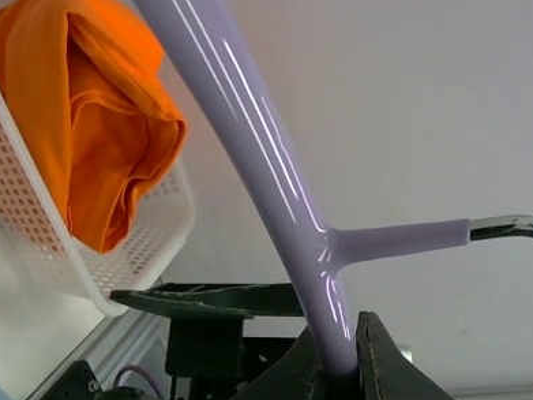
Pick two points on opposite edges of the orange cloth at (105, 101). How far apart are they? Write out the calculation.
Real size ≈ 13.1 cm
Endpoints: (24, 141), (157, 76)
Size in pixels = √((157 − 24)² + (141 − 76)²) = 148 px
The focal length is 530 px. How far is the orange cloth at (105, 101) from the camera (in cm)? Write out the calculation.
Depth = focal length × real size / size in pixels = 530 × 13.1 / 148 = 46.9 cm
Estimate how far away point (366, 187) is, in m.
0.714
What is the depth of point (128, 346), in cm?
74.5
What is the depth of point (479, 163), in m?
0.674
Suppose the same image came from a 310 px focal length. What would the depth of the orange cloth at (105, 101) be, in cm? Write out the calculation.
Depth = focal length × real size / size in pixels = 310 × 13.1 / 148 = 27.4 cm
